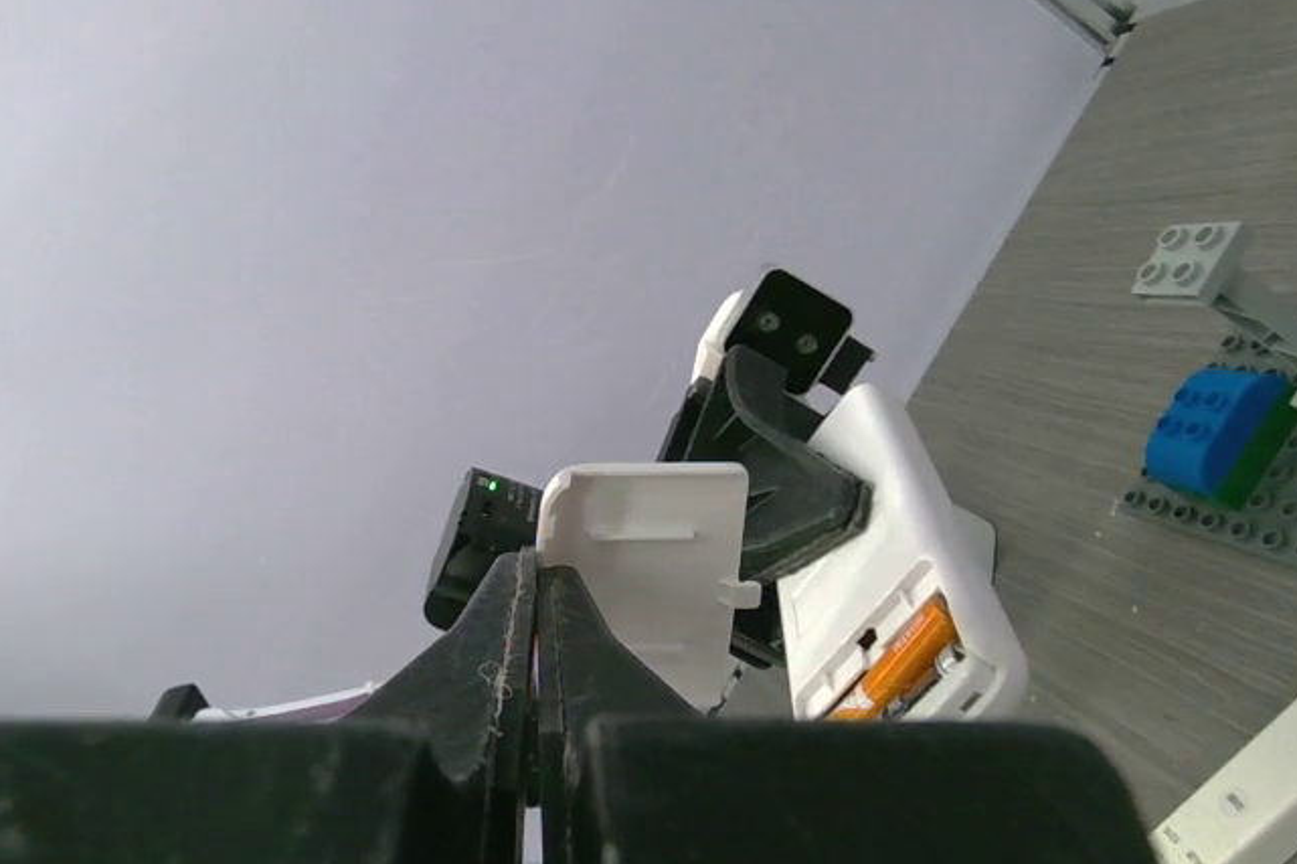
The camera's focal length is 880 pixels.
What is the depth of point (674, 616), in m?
0.14
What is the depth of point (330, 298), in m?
0.71
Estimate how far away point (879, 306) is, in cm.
78.1
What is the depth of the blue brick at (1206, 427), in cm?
39.5
